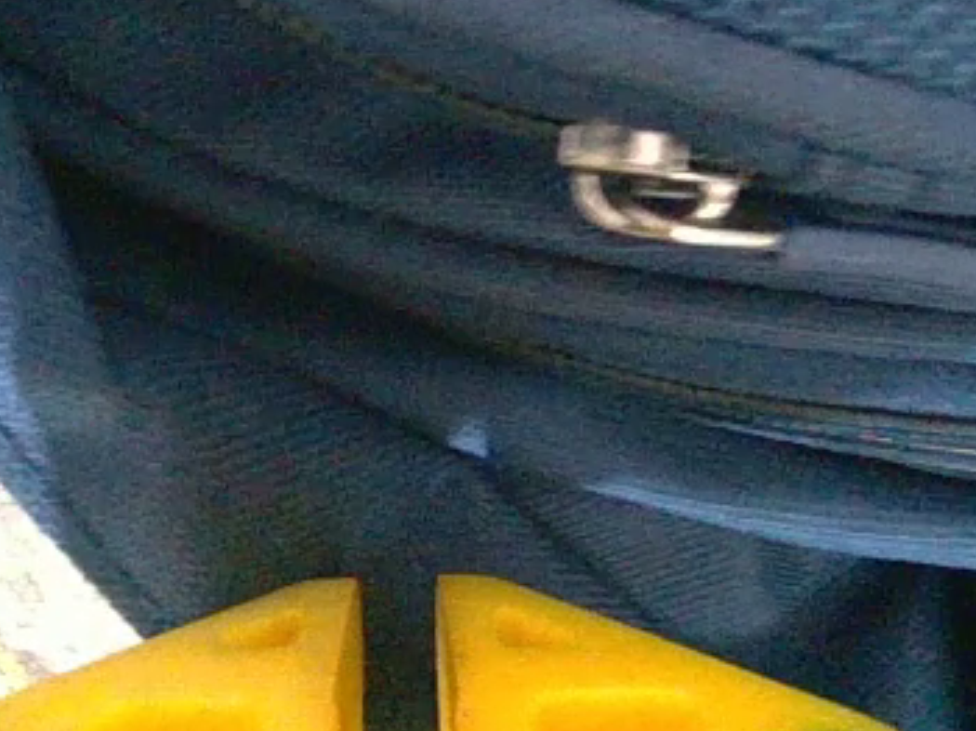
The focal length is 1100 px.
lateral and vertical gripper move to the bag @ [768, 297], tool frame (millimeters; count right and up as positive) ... (30, 28)
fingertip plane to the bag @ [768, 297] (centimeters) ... 0.9
